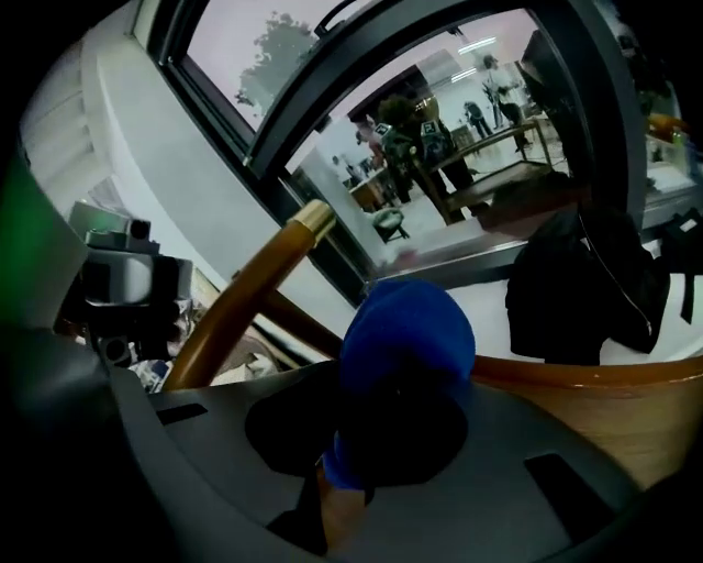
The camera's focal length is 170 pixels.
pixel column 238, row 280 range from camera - 8.8cm
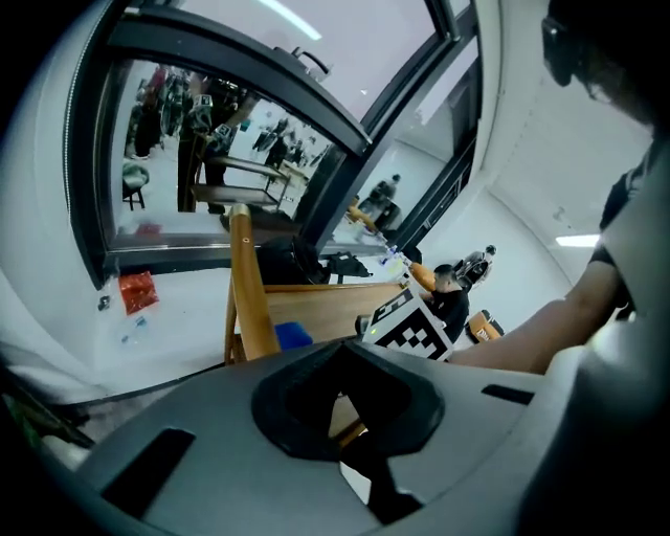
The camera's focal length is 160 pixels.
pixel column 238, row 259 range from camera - 14.6cm
